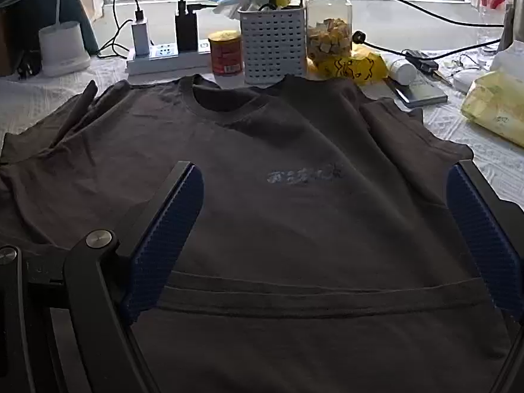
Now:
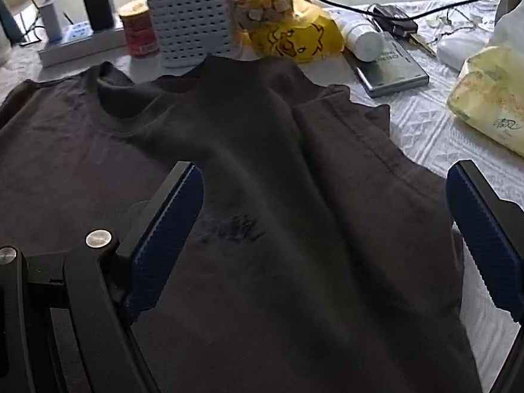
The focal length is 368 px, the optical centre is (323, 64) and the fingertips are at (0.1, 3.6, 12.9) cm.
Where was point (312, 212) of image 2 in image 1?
[380, 161]
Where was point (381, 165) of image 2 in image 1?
[420, 140]
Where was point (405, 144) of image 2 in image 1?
[434, 132]
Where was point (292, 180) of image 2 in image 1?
[365, 145]
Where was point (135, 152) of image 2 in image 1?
[239, 133]
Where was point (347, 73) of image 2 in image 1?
[389, 93]
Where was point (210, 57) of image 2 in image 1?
[289, 76]
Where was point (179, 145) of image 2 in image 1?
[278, 127]
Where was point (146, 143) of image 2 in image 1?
[249, 127]
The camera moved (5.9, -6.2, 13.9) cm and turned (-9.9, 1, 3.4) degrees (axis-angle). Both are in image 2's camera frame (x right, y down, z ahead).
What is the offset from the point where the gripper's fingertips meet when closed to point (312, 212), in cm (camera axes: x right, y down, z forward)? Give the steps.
Same point in image 1: (380, 161)
Lens distortion: small
Without the rotation = (380, 161) rotated by (9.9, -1, -3.4) degrees = (376, 92)
Shift in y = 92 - 212 = -120 px
Pixels from centre = 92 - 64 = 28 px
Depth = (focal length * move down - pixels from centre * move ahead) / shift = (368 * (-6.2) - 28 * 13.9) / (-120) = (-2281.6 - 389.2) / (-120) = -2670.8 / (-120) = 22.3 cm
Right of the camera ~ -0.7 cm
Down from the camera ~ 9.5 cm
From the fingertips = (right, down, depth) - fingertips = (-0.7, 9.5, 22.3) - (0.1, 3.6, 12.9) = (-0.8, 5.9, 9.4) cm
Between the fingers? no
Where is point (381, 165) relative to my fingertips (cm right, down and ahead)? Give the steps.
Same point in image 1: (420, 140)
Lens distortion: small
Without the rotation = (420, 140) rotated by (9.9, -1, -3.4) degrees = (414, 70)
Shift in y = 70 - 165 = -95 px
Pixels from centre = 70 - 64 = 6 px
Depth = (focal length * move down - pixels from centre * move ahead) / shift = (368 * (-6.2) - 6 * 13.9) / (-95) = (-2281.6 - 83.4) / (-95) = -2365 / (-95) = 24.9 cm
Right of the camera ~ 4.1 cm
Down from the camera ~ 7.1 cm
From the fingertips = (right, down, depth) - fingertips = (4.1, 7.1, 24.9) - (0.1, 3.6, 12.9) = (4.0, 3.5, 12.0) cm
Between the fingers? no
